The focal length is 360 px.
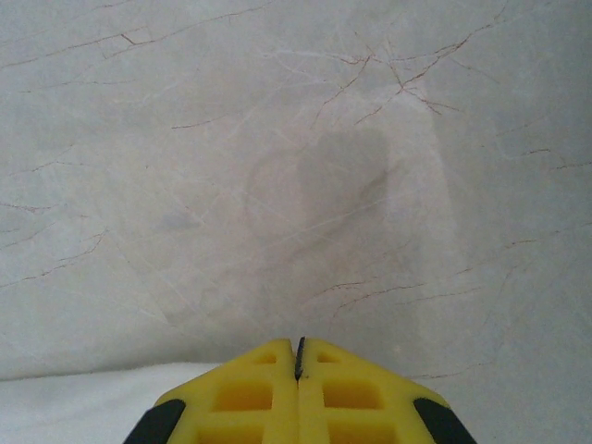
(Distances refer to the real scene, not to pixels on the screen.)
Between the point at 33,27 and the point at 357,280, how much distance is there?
13.4cm

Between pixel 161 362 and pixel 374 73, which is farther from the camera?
pixel 161 362

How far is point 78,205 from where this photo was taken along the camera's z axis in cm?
12.5

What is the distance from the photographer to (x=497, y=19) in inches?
3.96

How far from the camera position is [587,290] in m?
0.108

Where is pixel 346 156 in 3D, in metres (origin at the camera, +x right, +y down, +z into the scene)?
(0.017, -0.020, 0.111)

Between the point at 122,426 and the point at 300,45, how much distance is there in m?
0.150

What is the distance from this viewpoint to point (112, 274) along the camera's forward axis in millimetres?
128

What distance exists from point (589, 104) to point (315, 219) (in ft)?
0.274

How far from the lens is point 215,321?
125 millimetres

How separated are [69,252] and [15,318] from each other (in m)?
0.037

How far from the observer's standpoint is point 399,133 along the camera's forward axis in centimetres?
10.8

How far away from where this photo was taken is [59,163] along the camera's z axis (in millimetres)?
124

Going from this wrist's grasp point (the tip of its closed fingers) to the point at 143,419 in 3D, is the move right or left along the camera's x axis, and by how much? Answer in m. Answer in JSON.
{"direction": "left", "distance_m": 0.025}

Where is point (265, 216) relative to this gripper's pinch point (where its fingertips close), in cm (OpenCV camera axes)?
(-1.0, -3.7, 2.5)

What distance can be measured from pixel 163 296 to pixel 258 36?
3.58 inches

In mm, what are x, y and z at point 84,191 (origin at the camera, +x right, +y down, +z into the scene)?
(-71, -11, 124)

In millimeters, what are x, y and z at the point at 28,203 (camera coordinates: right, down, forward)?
(-94, -7, 128)

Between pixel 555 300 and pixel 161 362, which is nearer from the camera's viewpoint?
pixel 555 300

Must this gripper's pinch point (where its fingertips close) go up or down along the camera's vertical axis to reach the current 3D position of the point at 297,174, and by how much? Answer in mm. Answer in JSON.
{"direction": "up", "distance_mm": 50}

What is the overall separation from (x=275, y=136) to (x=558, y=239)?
90mm

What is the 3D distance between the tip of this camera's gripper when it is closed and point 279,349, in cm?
1.2

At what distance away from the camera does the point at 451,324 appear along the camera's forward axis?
115 mm

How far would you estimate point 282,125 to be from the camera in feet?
0.369
